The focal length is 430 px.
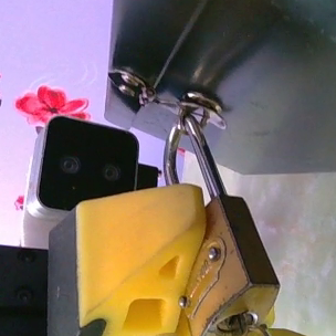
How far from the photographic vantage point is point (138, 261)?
99mm

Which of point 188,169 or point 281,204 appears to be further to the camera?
point 188,169

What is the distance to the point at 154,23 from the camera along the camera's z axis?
0.118 metres

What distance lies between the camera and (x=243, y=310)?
0.088m

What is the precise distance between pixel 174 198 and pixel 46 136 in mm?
97

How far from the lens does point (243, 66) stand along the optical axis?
0.388 feet

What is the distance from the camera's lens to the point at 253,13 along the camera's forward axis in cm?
9.4

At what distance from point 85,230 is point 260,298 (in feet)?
0.160

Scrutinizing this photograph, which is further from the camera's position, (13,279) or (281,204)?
(281,204)

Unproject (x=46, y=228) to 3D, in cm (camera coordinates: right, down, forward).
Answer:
(-5.0, 2.5, 18.6)

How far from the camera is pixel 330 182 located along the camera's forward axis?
0.768 feet

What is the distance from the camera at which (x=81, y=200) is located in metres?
0.185

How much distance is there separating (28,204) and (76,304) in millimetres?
95

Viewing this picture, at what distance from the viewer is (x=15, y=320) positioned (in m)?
0.147

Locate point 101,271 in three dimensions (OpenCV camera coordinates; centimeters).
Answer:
(-1.6, 2.4, 10.3)

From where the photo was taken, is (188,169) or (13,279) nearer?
(13,279)

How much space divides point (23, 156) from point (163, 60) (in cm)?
64.7

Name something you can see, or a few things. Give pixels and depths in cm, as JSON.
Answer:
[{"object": "brass padlock", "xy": [232, 260], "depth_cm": 8.8}]
